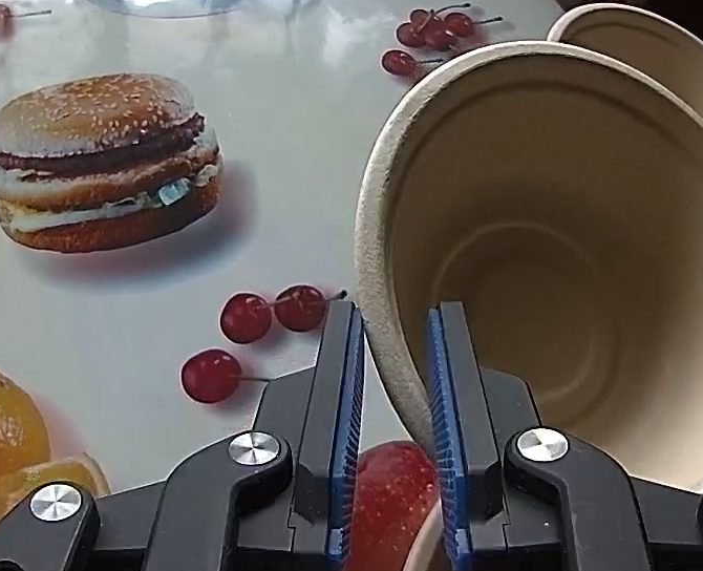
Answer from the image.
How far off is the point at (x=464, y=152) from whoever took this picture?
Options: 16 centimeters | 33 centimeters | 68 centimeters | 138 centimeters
16 centimeters
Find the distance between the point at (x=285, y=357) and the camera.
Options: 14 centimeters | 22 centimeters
22 centimeters
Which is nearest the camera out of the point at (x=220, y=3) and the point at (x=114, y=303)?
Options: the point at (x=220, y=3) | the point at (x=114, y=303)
the point at (x=114, y=303)
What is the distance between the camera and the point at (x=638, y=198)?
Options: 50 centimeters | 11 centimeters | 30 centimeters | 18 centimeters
18 centimeters
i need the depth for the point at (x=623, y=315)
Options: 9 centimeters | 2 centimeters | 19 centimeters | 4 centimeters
19 centimeters
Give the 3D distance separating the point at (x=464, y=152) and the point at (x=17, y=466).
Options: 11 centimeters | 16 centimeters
16 centimeters
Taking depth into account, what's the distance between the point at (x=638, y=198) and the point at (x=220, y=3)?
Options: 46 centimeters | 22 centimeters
22 centimeters
